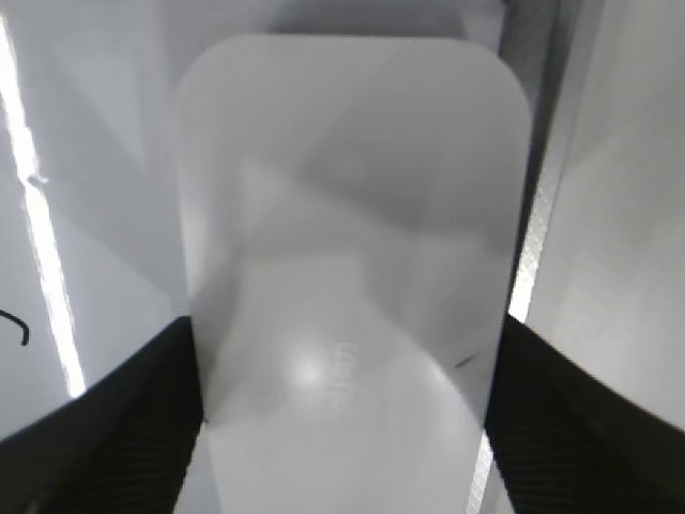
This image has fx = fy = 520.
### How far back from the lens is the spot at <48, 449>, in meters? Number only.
0.070

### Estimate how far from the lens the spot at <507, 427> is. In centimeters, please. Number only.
10.3

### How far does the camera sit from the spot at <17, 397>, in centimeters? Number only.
16.2

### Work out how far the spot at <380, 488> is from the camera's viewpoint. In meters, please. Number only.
0.112

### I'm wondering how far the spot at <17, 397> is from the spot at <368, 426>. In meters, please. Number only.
0.120

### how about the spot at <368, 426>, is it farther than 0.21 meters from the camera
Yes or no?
no

